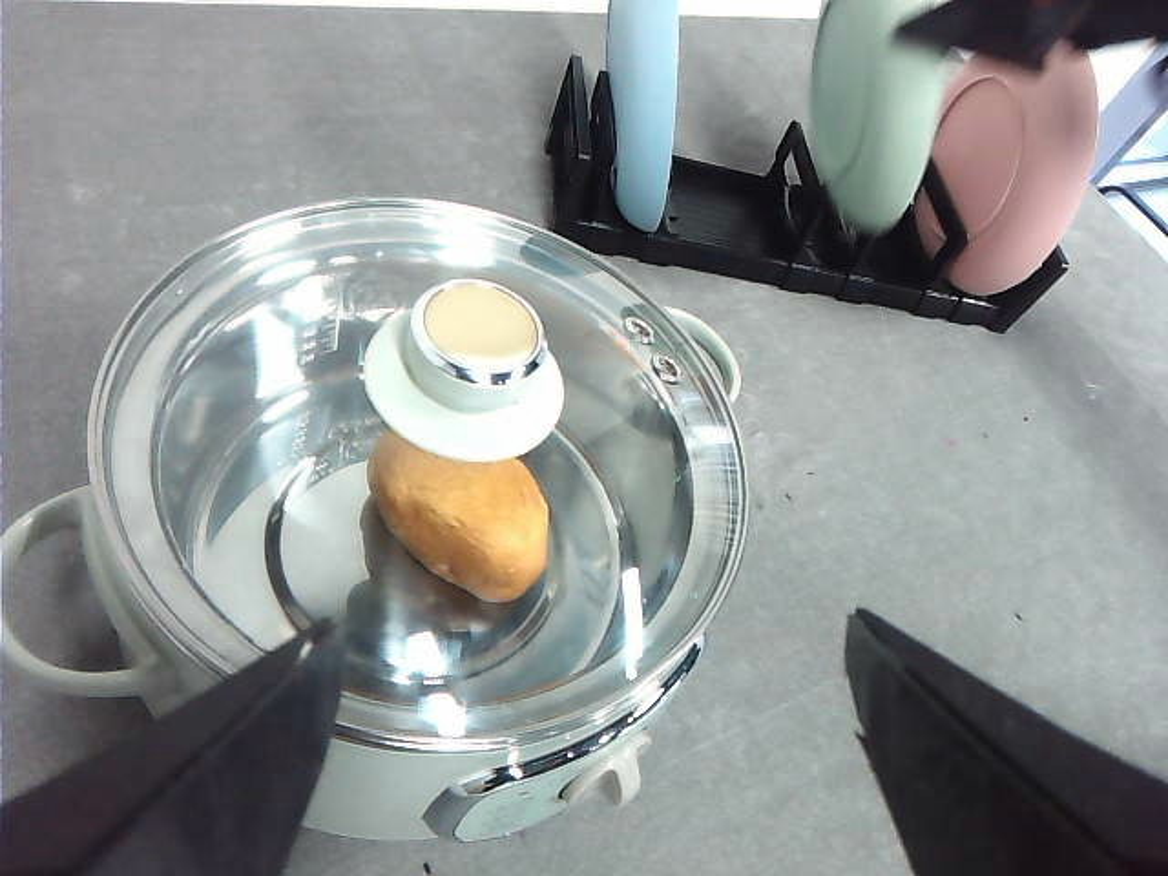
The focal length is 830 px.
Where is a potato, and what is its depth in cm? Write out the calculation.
Pixel: (468, 519)
Edges: (378, 504), (548, 540)
Size in pixels = √((548 - 378)² + (540 - 504)²) = 174 px
Real size ≈ 7.5 cm
Depth = focal length × real size / size in pixels = 830 × 7.5 / 174 = 35.8 cm
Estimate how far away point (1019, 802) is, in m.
0.082
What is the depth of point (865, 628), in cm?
11.9
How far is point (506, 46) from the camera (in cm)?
75.6
